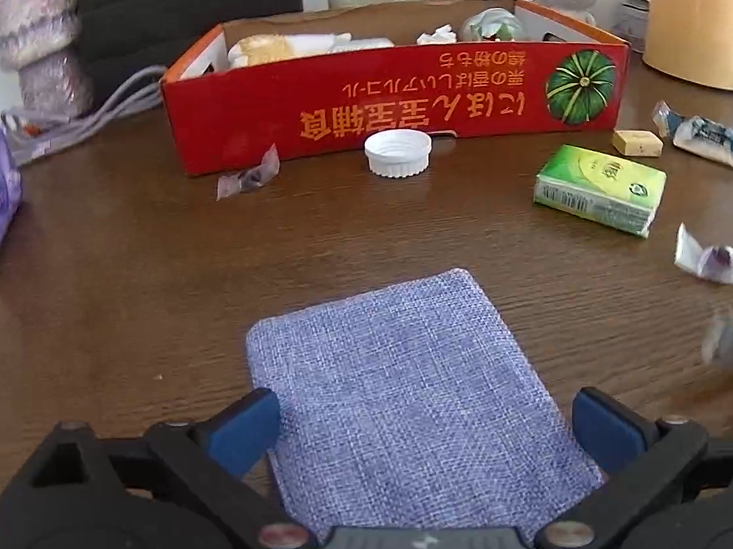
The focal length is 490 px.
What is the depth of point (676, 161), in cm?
31.4
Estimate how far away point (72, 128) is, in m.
0.399
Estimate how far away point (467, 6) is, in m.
0.470
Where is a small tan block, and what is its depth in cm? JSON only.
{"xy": [637, 143], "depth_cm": 31.0}
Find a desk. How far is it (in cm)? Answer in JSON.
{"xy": [103, 293], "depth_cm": 21.1}
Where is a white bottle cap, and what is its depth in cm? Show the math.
Pixel: (399, 153)
Endpoints: (364, 153), (429, 153)
Span in the image = 429 − 364 = 65 px
Real span ≈ 3.9 cm
Depth = focal length × real span / span in the image = 490 × 3.9 / 65 = 29.4 cm
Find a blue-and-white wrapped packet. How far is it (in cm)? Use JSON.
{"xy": [708, 140], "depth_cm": 31.7}
